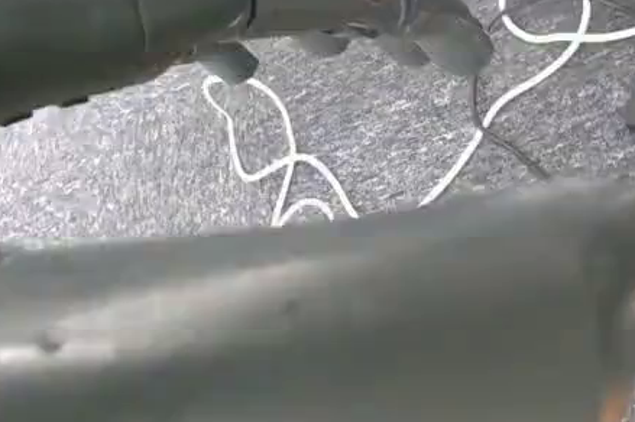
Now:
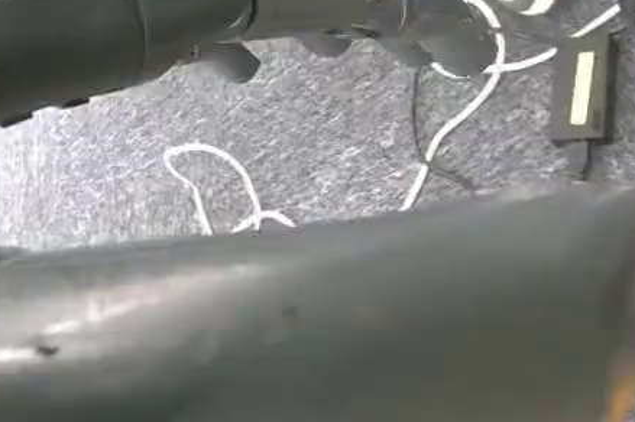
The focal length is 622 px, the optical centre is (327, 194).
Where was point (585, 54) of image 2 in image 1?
out of view
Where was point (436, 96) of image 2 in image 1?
[503, 57]
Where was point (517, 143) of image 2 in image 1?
[586, 122]
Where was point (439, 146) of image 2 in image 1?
[498, 112]
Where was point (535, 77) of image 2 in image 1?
[618, 53]
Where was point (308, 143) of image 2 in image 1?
[356, 89]
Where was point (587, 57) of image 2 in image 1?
out of view
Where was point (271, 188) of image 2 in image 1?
[310, 130]
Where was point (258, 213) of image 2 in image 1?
[292, 155]
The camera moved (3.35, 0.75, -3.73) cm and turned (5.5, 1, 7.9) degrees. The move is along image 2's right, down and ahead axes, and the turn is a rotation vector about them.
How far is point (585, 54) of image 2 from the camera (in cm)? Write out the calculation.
Match in image 1: out of view, so can't triangulate
Depth by eye ≈ 58.3 cm
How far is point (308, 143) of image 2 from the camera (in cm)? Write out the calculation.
Match in image 1: (356, 89)
Lens distortion: small
Without the rotation = (356, 89) rotated by (-5.5, -1, -7.9) degrees = (334, 147)
Disparity in x = 334 - 308 = 26 px
Pixels from centre = 334 - 327 = 7 px
Depth = (focal length * move right - pixels from centre * move ahead) / disparity = (622 * 3.35 - 7 * (-3.73)) / 26 = (2083.7 - (-26.11)) / 26 = 2109.81 / 26 = 81.1 cm
